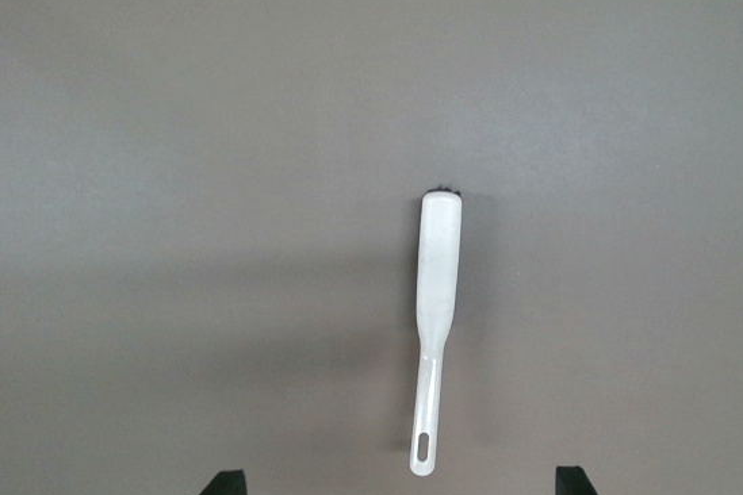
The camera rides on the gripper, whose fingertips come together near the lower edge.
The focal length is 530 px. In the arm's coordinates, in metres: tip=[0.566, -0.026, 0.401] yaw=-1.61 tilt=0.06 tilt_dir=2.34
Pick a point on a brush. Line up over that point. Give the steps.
Brush: at (436, 315)
Spot straight below the gripper: (435, 291)
Gap right in the image ≈ 0.001 m
Gap up in the image ≈ -0.025 m
Image right, in the arm's axes = (cos(yaw), sin(yaw)) = (cos(-1.61), sin(-1.61)) = (-0.039, -0.999)
Image up, in the arm's axes = (-sin(yaw), cos(yaw)) = (0.999, -0.039)
Move = gap right × image right + gap up × image up = 0.001 × (-0.039, -0.999) + (-0.025) × (0.999, -0.039) = (-0.025, 0.000) m
Target = tip + move = (0.566, -0.026) + (-0.025, 0.000) = (0.541, -0.026) m
Distance to move = √((-0.025)² + 0.000²) = 0.025 m
Lined up before moving (within 0.02 m)? 0.025 ≥ 0.02, so no
